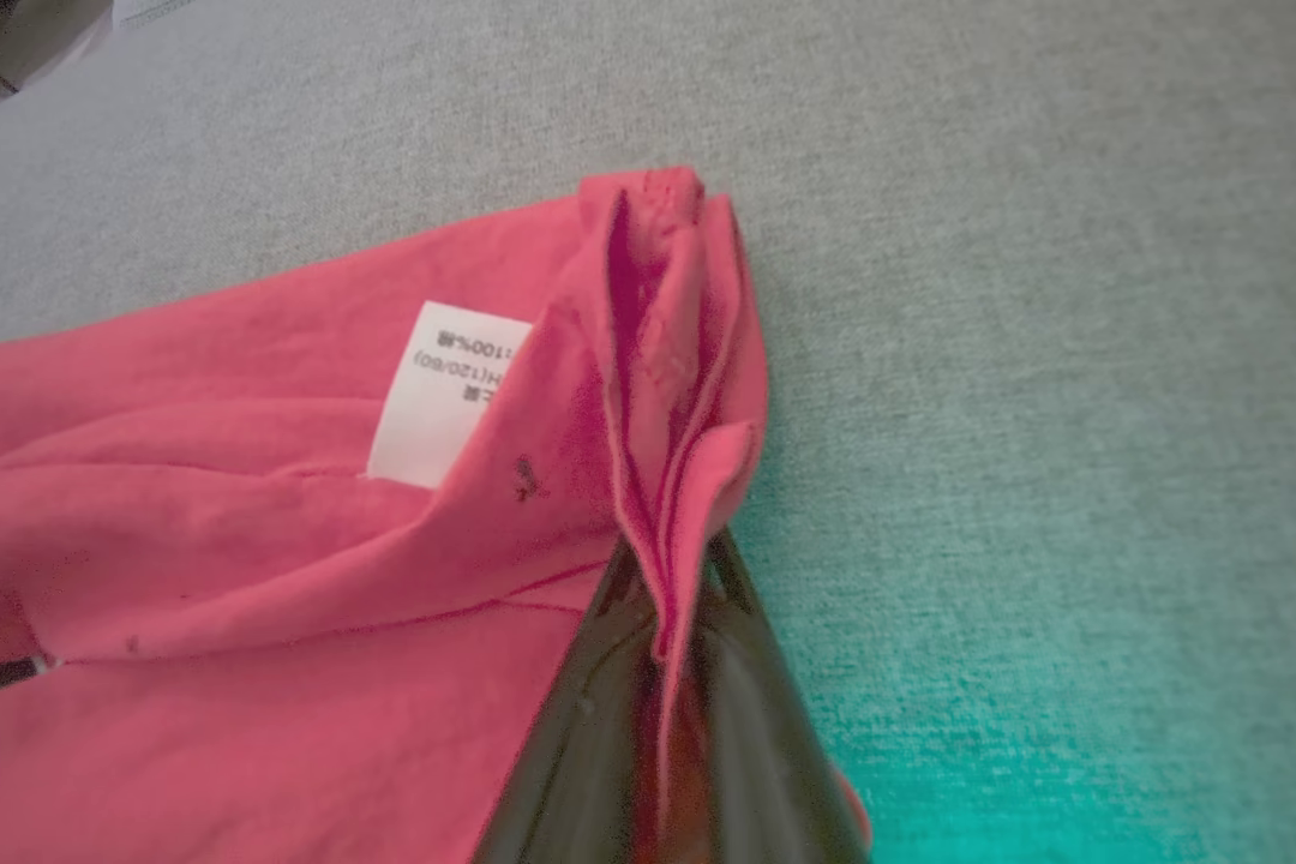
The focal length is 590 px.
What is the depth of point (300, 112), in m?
0.167
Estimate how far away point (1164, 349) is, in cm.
9.1
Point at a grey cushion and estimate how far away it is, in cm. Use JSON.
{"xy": [1084, 196], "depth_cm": 10.1}
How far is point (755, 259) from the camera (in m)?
0.112
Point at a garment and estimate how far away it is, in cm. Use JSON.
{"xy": [300, 616], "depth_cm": 9.5}
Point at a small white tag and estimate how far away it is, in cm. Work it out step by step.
Pixel: (466, 343)
Edge pixels: (410, 483), (478, 312)
Apparent span = sqrt((478 - 410)^2 + (483 - 312)^2) = 184 px
True span ≈ 3.1 cm
Distance = focal length * true span / apparent span = 590 * 3.1 / 184 = 9.9 cm
